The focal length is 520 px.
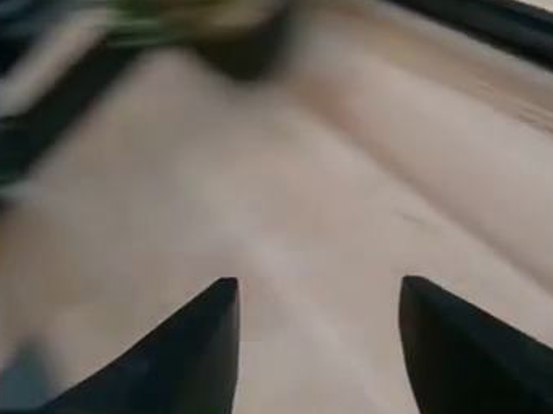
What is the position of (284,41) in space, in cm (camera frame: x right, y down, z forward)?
(0.6, -11.5, 36.2)

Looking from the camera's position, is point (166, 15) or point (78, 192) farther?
point (78, 192)

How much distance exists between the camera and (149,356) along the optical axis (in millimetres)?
69

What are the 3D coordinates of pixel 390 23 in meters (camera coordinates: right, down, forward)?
(0.077, -0.124, 0.351)

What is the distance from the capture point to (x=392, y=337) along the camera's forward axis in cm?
24.8

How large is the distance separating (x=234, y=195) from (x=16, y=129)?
28.1 centimetres

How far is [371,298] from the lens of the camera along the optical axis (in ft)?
0.860

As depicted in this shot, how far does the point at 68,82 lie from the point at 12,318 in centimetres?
23.5

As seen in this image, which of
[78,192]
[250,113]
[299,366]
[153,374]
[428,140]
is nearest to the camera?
[153,374]

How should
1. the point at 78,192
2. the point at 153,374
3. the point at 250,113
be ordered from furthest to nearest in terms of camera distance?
the point at 78,192
the point at 250,113
the point at 153,374

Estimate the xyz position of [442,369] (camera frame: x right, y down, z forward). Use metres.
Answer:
(0.026, 0.026, 0.082)

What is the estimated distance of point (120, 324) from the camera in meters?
0.333

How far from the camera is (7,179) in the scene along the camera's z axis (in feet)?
1.524

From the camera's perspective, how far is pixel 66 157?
46.1 cm

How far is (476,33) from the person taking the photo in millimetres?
313

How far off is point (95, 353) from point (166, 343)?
28.6 centimetres

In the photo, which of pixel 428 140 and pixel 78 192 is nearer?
pixel 428 140

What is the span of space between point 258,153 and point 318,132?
0.043 metres

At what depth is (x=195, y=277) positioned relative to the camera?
32.3 cm

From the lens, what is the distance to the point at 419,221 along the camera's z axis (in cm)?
27.0

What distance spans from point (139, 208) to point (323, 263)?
0.527 ft

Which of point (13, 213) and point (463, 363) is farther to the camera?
point (13, 213)

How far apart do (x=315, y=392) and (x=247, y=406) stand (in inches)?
1.49
